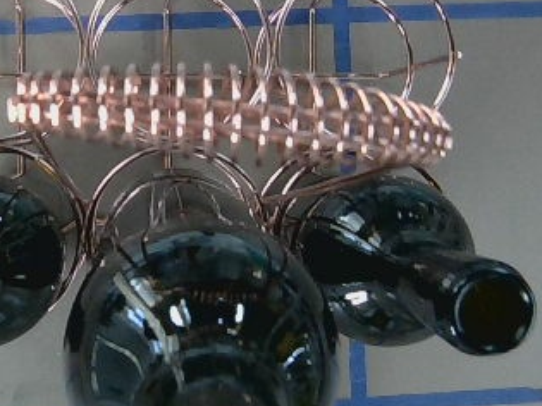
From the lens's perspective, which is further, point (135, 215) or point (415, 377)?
point (415, 377)

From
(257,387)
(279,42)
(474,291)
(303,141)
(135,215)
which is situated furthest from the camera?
(279,42)

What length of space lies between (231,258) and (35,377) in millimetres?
308

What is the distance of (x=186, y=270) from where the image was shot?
20.0 cm

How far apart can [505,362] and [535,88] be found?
0.557 feet

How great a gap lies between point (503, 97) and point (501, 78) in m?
0.012

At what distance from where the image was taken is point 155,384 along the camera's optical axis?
176mm

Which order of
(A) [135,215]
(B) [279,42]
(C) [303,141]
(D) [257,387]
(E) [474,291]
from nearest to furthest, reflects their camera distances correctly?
1. (D) [257,387]
2. (E) [474,291]
3. (C) [303,141]
4. (A) [135,215]
5. (B) [279,42]

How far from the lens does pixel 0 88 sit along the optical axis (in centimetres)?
45.6

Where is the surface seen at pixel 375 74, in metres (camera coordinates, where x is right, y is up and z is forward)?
(0.063, 0.078, 0.493)

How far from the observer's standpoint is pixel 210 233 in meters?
0.210

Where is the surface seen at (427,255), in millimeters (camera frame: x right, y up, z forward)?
(52, -18, 280)

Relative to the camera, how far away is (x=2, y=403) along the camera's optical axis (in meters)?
0.464

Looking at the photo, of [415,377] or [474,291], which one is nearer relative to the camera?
[474,291]

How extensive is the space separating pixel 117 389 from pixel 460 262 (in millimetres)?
119

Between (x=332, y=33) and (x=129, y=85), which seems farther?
(x=332, y=33)

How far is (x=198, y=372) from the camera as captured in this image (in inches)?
6.74

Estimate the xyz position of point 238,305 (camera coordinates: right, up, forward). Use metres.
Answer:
(-0.008, -0.025, 0.194)

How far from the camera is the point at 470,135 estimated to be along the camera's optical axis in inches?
19.92

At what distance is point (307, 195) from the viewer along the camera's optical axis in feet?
1.246

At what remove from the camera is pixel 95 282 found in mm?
212

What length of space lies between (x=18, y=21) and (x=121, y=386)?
0.324m

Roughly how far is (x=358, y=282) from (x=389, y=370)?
0.205 meters
